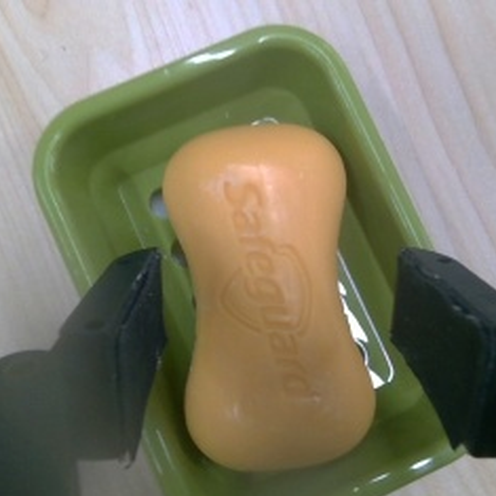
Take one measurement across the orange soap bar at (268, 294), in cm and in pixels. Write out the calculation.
True size ≈ 8.8 cm
Edge pixels: (252, 127), (286, 468)
Apparent size = √((286 − 252)² + (468 − 127)²) = 343 px
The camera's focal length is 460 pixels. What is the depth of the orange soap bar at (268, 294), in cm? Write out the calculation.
Depth = focal length × true size / apparent size = 460 × 8.8 / 343 = 11.8 cm
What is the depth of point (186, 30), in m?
0.162
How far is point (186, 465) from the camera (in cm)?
11.9
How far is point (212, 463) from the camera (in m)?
0.128
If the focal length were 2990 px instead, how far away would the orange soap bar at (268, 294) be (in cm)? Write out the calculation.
Depth = focal length × true size / apparent size = 2990 × 8.8 / 343 = 76.7 cm
